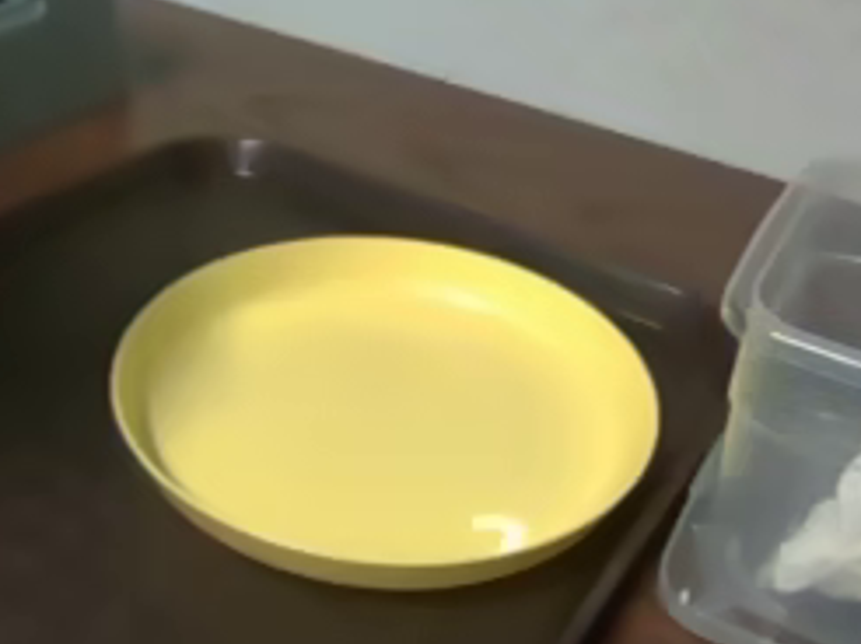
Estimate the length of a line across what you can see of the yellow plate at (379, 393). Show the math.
Physical size ≈ 18.1 cm
Edges: (117, 413), (656, 413)
Apparent size = 656 - 117 = 539 px
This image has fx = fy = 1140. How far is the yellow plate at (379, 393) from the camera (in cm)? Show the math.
Distance from the camera = focal length × physical size / apparent size = 1140 × 18.1 / 539 = 38.3 cm
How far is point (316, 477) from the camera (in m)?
0.37
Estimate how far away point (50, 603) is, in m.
0.31
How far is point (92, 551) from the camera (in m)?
0.33
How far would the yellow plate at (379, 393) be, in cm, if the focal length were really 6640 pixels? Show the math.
Distance from the camera = focal length × physical size / apparent size = 6640 × 18.1 / 539 = 223.0 cm
